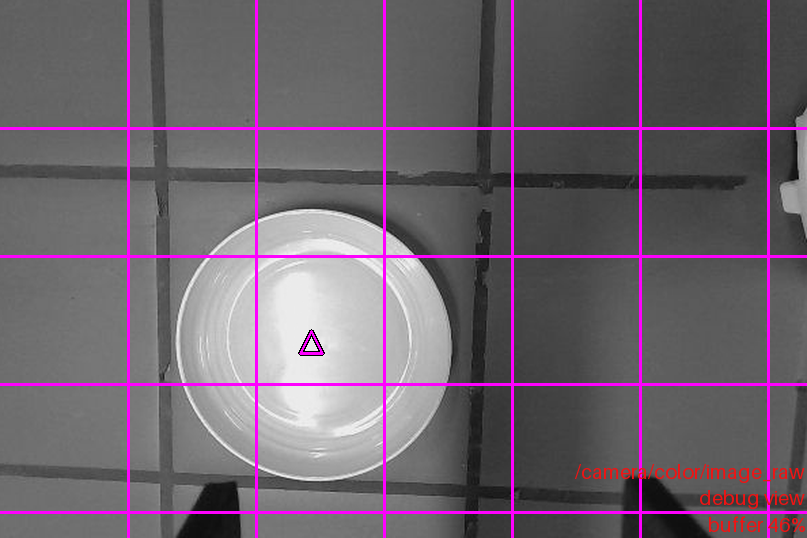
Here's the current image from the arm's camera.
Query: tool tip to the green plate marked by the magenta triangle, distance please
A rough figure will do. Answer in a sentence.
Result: It measures 33 centimetres.
